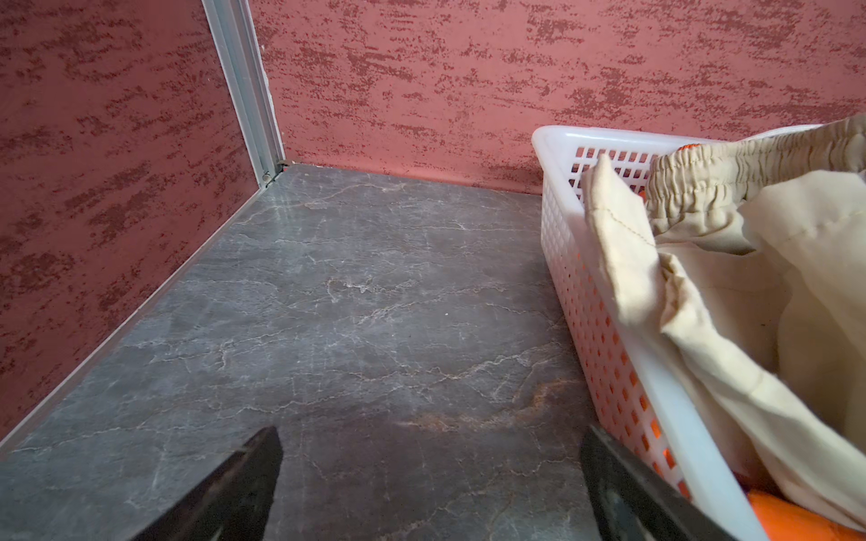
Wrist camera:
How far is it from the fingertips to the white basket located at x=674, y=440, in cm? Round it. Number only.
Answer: 8
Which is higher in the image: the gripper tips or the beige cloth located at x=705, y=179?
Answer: the beige cloth located at x=705, y=179
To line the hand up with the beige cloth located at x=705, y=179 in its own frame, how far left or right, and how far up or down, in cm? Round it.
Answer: right by 20 and up by 4
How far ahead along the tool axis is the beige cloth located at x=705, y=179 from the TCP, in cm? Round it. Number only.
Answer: 16
